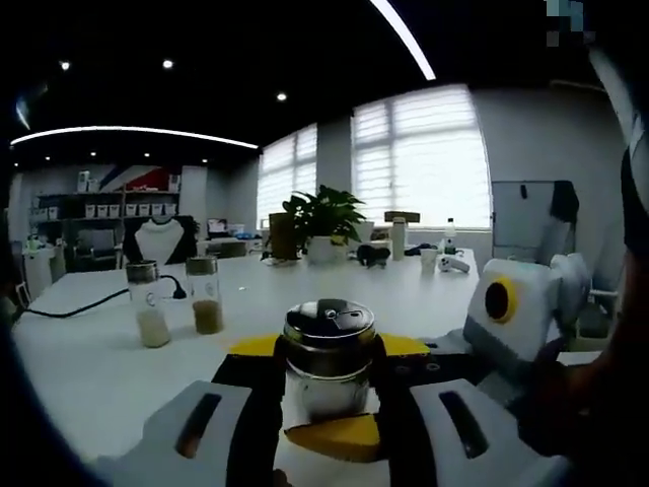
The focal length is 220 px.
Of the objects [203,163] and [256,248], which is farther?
[203,163]

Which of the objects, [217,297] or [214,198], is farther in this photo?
[214,198]

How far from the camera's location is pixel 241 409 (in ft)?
0.14

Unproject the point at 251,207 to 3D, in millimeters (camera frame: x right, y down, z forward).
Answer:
(-1759, -741, 4449)

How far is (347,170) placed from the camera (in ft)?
9.15

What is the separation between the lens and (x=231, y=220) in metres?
5.09

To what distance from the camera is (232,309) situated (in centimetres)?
39.5

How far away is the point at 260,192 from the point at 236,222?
1208mm

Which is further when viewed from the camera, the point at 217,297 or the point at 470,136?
the point at 470,136

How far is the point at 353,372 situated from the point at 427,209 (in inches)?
93.56

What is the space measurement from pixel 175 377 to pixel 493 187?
218.4 centimetres

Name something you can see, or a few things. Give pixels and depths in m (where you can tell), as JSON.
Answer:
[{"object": "steel seasoning bottle", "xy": [327, 350], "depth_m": 0.079}, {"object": "potted plant", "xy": [317, 218], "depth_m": 0.954}, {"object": "white table", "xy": [101, 365]}, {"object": "black cable", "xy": [61, 315]}]

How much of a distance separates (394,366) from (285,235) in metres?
1.06

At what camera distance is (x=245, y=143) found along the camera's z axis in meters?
3.56

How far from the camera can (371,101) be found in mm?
2493

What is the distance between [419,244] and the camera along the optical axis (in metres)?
2.20

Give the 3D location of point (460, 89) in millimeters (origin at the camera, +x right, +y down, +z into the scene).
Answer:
(1537, -1795, 1695)

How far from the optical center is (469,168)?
1.82 meters
